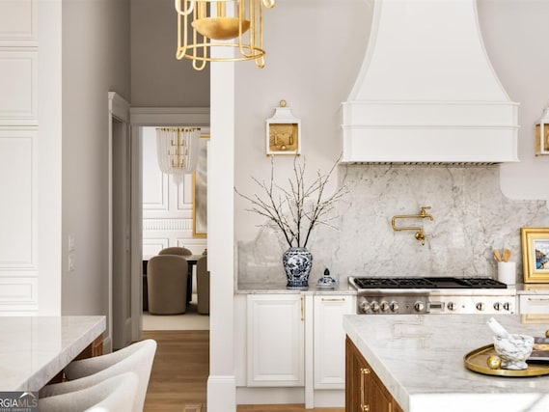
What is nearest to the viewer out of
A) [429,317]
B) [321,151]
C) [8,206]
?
[429,317]

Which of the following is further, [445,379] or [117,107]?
[117,107]

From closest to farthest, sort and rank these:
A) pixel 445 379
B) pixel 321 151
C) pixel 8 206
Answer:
pixel 445 379, pixel 8 206, pixel 321 151

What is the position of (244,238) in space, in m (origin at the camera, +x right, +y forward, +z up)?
(-0.24, 5.25, -0.26)

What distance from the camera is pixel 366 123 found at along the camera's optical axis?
15.5 ft

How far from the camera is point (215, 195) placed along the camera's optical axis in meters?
4.55

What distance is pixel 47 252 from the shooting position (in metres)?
4.15

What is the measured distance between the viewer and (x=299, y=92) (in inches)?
208

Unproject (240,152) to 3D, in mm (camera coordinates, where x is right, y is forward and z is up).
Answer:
(-269, 5251, 424)

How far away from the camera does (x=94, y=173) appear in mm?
5189

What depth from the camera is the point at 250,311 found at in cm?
469

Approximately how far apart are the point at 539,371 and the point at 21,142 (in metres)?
3.36

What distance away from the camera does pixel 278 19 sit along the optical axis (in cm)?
529

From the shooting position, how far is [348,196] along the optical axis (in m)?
5.25

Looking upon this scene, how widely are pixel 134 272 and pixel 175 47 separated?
2.35 metres

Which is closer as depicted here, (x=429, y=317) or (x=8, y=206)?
(x=429, y=317)

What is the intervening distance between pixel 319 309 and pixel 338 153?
1.29 m

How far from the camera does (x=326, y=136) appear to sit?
207 inches

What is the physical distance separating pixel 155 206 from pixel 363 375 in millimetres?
8585

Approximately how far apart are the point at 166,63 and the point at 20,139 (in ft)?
8.72

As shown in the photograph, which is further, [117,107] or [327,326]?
[117,107]

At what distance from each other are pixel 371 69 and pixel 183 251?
576 centimetres

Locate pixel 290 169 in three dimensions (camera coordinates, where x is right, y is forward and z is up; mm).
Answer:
(132, 5260, 294)
